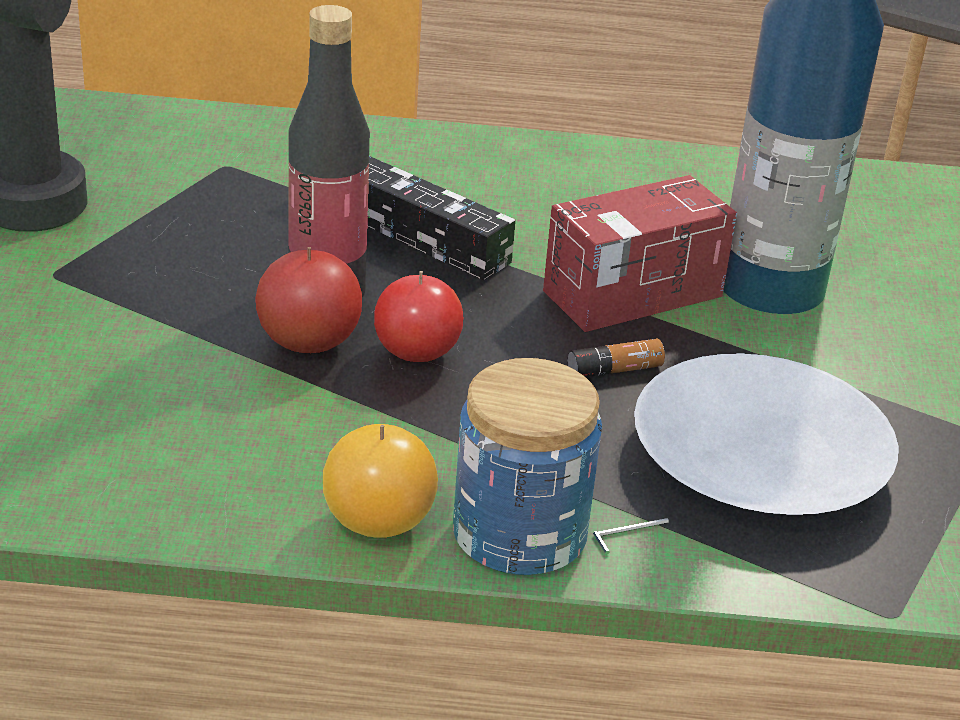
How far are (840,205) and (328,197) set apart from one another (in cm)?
39.4

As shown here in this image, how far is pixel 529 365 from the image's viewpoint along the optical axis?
103.3 cm

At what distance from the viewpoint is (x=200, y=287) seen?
1290 mm

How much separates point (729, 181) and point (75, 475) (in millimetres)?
675

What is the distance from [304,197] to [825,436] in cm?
41.7

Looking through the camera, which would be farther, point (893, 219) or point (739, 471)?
point (893, 219)

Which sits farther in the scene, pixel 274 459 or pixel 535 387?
pixel 274 459

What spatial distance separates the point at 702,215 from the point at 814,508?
28.7cm

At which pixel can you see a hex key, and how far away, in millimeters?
(625, 529), 1081 millimeters

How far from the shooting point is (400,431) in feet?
3.443

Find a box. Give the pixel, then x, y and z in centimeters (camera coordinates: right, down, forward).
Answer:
(438,221), at (-3.3, -11.1, 132.6)

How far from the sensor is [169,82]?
2.453 meters

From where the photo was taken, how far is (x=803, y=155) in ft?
4.044

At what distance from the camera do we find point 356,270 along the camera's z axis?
1268 mm

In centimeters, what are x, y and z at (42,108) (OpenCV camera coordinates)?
(-34.6, -19.9, 130.5)

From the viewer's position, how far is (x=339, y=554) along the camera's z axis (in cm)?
104.8

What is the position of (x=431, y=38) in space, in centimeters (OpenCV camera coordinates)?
(-10.1, -67.3, 345.6)

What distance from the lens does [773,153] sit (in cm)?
124.1

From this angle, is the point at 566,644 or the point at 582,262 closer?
the point at 582,262
